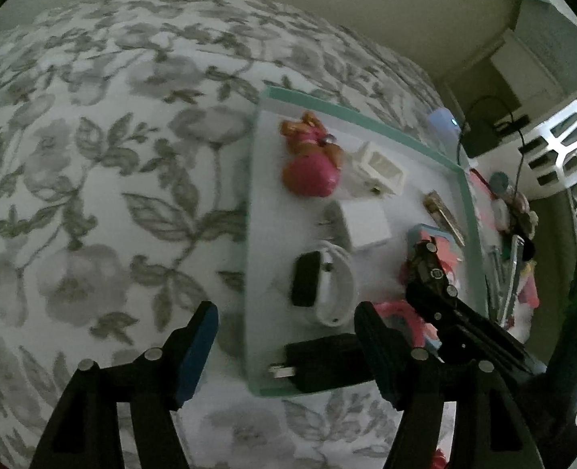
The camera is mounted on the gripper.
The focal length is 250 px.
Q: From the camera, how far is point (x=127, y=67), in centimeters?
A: Around 16.7 cm.
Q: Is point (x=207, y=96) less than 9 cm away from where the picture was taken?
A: No.
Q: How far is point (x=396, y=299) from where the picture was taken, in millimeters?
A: Around 210 mm.
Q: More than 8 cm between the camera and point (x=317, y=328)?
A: Yes.
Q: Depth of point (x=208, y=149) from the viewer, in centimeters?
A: Around 18.5 cm.
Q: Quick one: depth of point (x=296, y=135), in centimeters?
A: Around 18.7 cm.
